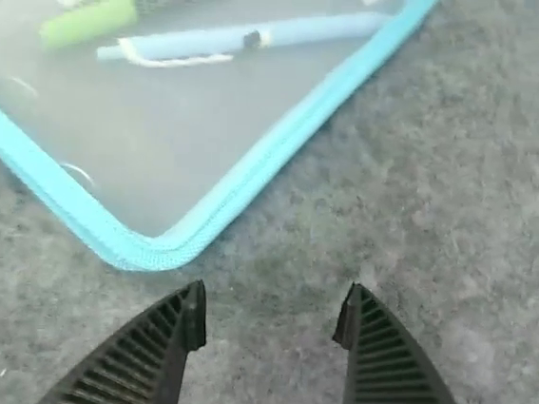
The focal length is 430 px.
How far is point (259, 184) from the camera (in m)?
0.182
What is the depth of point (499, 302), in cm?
20.8
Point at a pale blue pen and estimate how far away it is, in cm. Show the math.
Location: (235, 39)
Edge pixels: (97, 57), (382, 26)
Apparent size = √((382 - 97)² + (57 - 26)²) = 287 px
Actual size ≈ 14.3 cm
Depth = focal length · actual size / apparent size = 430 · 14.3 / 287 = 21.4 cm
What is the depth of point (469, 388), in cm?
19.7
